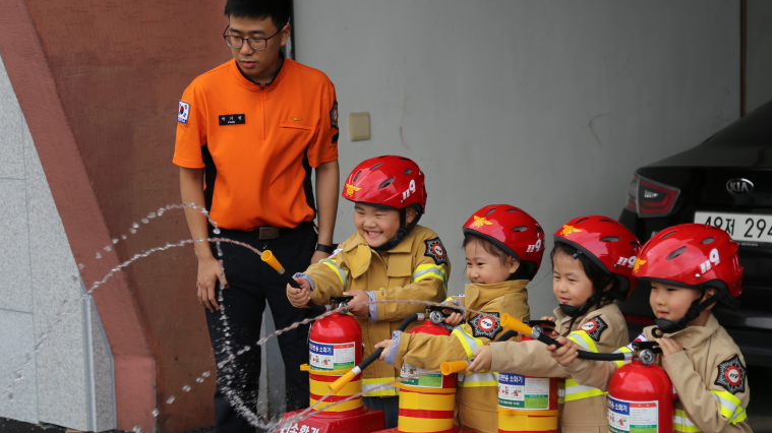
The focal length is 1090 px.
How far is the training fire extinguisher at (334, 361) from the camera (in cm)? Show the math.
Edges: (334, 312), (333, 411)
Actual size: about 33.4 cm
Size in pixels = sqrt((334 - 333)^2 + (411 - 312)^2) = 99 px
Distance from the camera = focal length * actual size / size in pixels = 1090 * 33.4 / 99 = 367.7 cm
